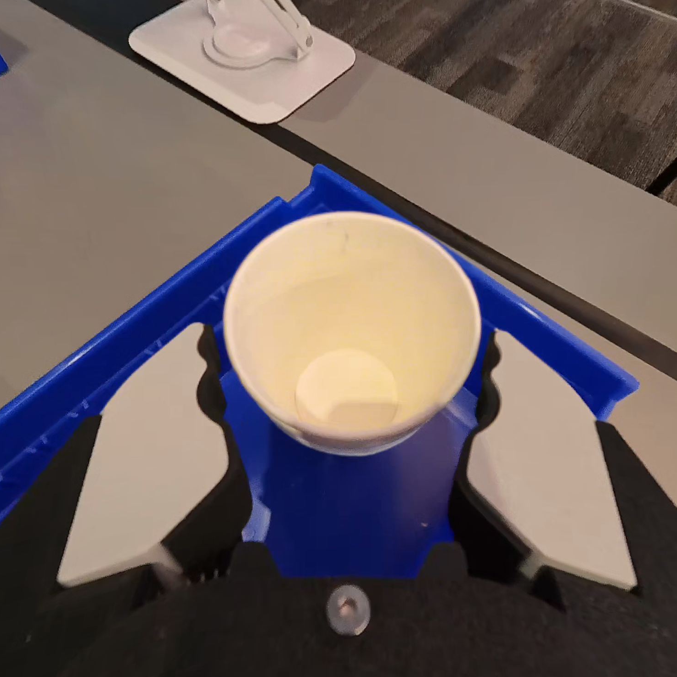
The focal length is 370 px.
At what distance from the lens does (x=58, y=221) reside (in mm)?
341

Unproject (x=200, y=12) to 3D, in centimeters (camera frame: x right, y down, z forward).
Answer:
(-16.4, -39.0, 46.7)

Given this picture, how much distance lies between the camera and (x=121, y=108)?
1.320 ft

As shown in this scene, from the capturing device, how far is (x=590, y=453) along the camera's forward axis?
0.244 ft

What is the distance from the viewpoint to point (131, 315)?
0.613ft

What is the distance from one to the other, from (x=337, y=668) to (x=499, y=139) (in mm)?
459

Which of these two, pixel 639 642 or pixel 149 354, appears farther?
pixel 149 354

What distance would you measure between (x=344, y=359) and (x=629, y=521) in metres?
0.129

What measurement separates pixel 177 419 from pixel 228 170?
1.128 feet

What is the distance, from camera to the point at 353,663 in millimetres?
42

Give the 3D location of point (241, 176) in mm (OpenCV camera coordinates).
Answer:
(-92, -154, 365)

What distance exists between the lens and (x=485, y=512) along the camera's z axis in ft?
0.209

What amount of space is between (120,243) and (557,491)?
14.48 inches

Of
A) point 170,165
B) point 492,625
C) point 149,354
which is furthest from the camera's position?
point 170,165

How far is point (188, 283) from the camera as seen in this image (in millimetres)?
202

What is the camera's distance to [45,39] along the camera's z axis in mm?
447

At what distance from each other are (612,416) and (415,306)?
0.222 m

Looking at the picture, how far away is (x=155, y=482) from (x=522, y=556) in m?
0.066

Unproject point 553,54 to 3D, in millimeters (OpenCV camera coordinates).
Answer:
(960, -1258, 1667)

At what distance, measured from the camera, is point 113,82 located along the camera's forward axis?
419 millimetres

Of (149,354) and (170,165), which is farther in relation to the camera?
(170,165)

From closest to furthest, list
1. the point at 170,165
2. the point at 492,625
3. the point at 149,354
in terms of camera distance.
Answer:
the point at 492,625 < the point at 149,354 < the point at 170,165
